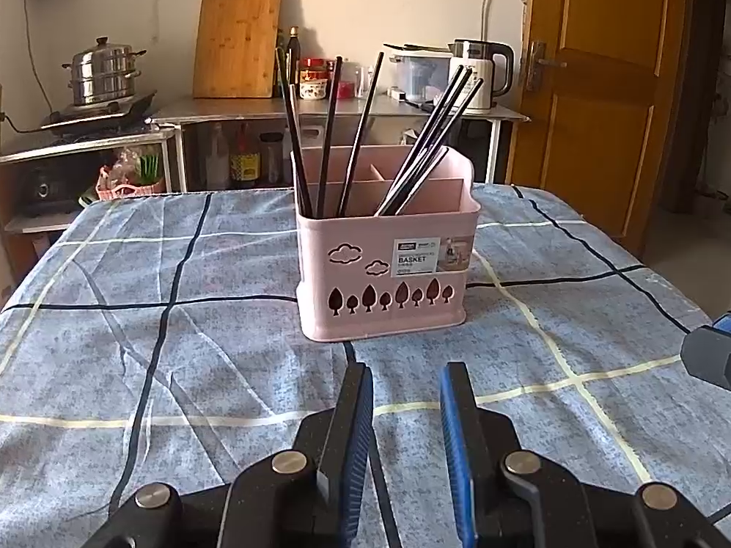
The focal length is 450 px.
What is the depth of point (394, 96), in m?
1.611
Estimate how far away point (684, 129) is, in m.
2.717
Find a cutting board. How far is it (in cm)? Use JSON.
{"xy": [238, 18], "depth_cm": 140.4}
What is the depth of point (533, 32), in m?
1.391
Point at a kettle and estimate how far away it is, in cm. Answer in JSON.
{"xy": [474, 55], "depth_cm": 131.0}
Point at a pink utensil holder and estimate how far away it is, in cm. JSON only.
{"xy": [388, 273], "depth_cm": 36.5}
